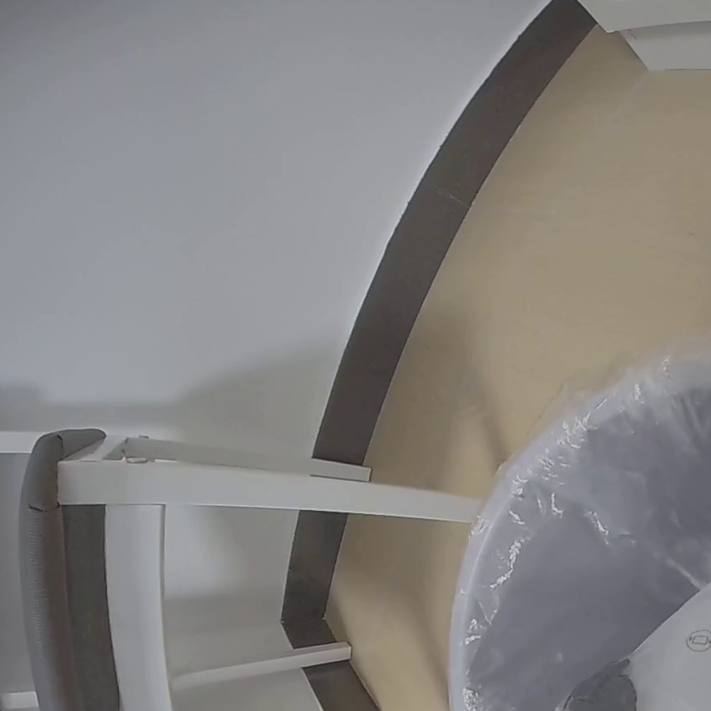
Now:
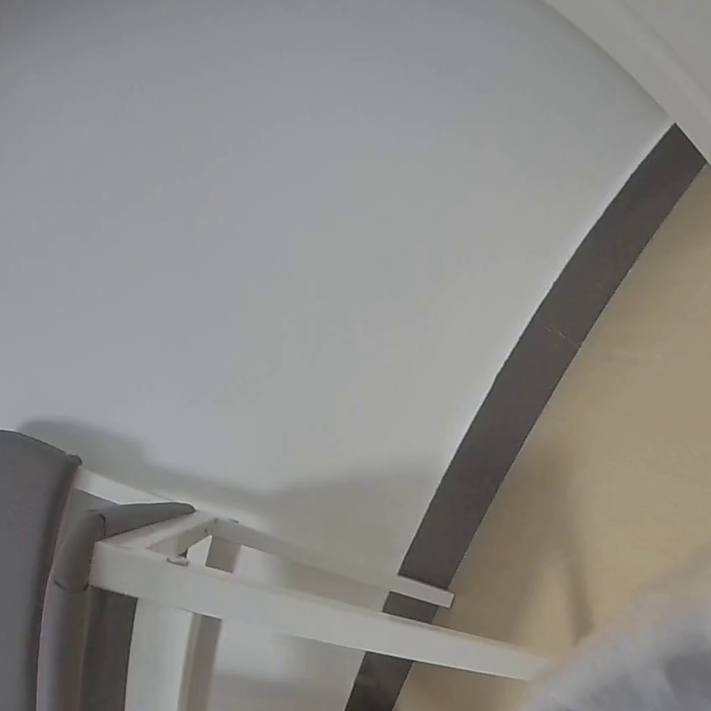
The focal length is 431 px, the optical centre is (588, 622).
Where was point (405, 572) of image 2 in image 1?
[319, 454]
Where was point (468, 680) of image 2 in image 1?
[401, 546]
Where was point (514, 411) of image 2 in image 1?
[408, 278]
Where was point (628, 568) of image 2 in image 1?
[541, 413]
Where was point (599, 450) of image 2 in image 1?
[501, 306]
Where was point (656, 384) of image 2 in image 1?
[552, 239]
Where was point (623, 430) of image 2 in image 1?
[523, 285]
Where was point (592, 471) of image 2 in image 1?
[495, 327]
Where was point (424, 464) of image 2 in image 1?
[323, 343]
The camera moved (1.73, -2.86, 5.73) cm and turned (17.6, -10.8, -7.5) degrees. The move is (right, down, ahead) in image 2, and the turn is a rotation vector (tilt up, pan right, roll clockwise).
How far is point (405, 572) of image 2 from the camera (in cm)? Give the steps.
In image 1: (319, 454)
Lens distortion: too large to triangulate
Estimated depth ≈ 68.2 cm
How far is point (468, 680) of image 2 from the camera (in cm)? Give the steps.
In image 1: (401, 546)
Lens distortion: too large to triangulate
Estimated depth ≈ 61.5 cm
